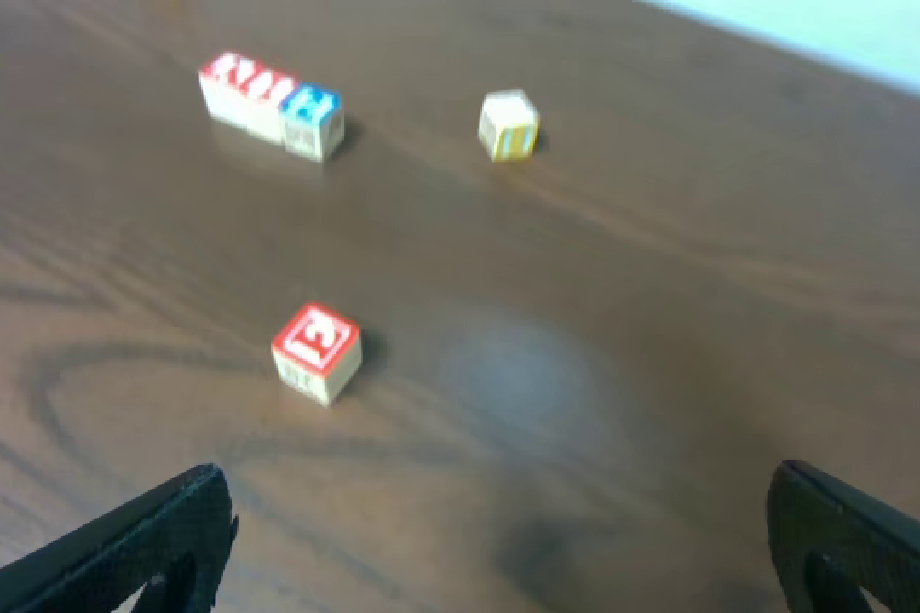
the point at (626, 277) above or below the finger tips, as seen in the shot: above
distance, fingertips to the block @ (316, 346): 178 mm
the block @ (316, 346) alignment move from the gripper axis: left: 81 mm and down: 52 mm
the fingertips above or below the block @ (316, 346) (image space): below
